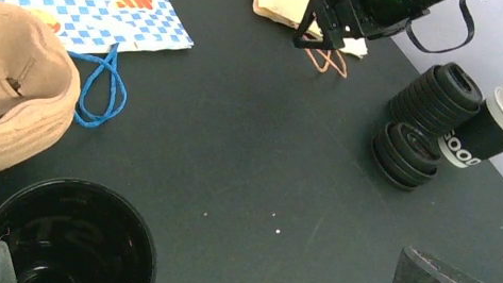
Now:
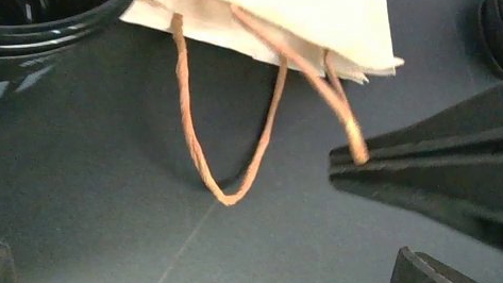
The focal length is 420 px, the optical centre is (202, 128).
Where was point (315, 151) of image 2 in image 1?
out of view
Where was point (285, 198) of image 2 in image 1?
out of view
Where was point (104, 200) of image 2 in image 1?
out of view
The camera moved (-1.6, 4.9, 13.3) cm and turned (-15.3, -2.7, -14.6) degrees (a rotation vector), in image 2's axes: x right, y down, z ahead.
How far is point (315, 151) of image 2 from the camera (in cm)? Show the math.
Match in image 1: out of view, so can't triangulate
Estimated depth ≈ 26.0 cm
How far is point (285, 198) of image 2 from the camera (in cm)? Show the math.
Match in image 1: out of view, so can't triangulate
Estimated depth ≈ 24.0 cm
